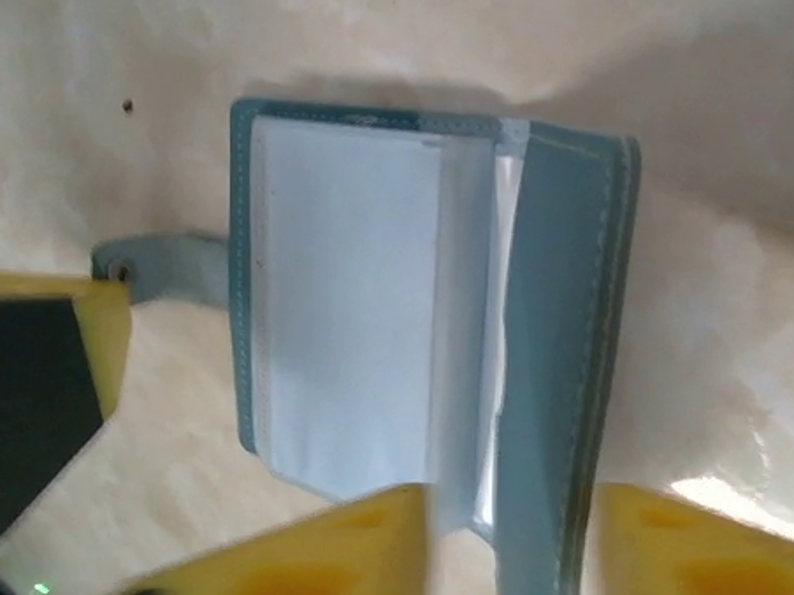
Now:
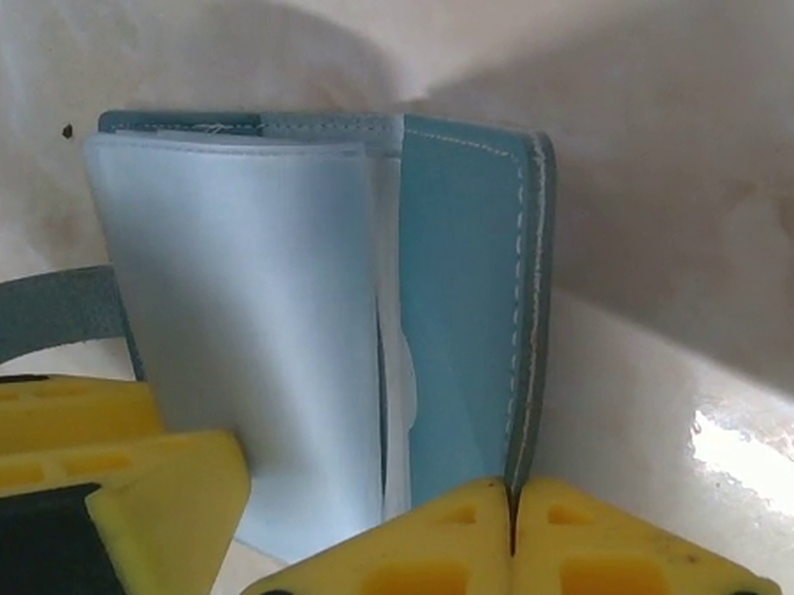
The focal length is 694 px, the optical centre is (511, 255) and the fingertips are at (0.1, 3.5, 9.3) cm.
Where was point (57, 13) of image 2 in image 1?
[132, 1]
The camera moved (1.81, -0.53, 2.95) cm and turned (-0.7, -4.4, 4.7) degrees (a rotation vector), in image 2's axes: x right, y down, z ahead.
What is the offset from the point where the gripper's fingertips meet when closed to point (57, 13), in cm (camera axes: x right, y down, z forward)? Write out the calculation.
Match in image 1: (132, 1)
Lens distortion: small
Corrected for the turn = (132, 1) rotated by (0.7, 4.4, -4.7) degrees = (178, 30)
Shift in x = 178 - 57 = 121 px
Pixels from centre = 178 - 511 = -333 px
Depth = (focal length * move right - pixels from centre * move ahead) / shift = (694 * 1.81 - (-333) * 2.95) / 121 = (1256.14 - (-982.35)) / 121 = 2238.49 / 121 = 18.5 cm
Right of the camera ≈ -12.3 cm
Down from the camera ≈ -6.6 cm
From the fingertips = (right, down, depth) - fingertips = (-12.3, -6.6, 18.5) - (0.1, 3.5, 9.3) = (-12.4, -10.1, 9.2) cm
Between the fingers? no
